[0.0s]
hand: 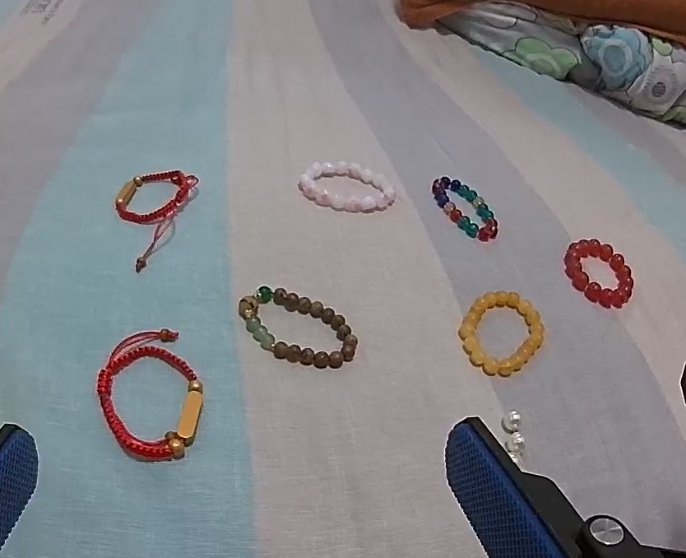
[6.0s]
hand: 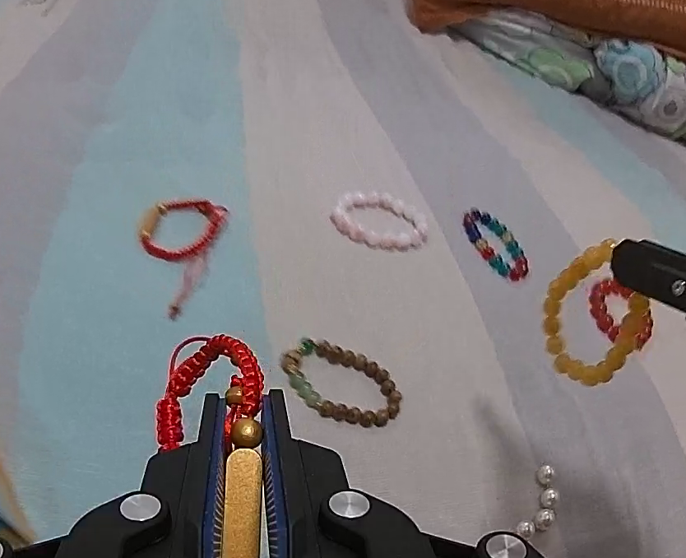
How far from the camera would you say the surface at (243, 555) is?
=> 3.5 in
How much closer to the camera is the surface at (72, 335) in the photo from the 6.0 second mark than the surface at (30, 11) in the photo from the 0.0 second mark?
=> 18.6 in
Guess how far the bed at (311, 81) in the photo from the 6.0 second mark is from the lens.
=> 23.5 in
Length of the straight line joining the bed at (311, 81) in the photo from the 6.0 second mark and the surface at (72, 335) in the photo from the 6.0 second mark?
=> 17.8 in
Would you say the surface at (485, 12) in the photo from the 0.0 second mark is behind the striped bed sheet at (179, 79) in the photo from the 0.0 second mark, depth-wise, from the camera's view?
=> Yes
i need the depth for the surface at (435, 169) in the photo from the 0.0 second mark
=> 18.3 in
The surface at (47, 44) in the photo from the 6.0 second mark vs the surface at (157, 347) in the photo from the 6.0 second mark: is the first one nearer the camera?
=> No
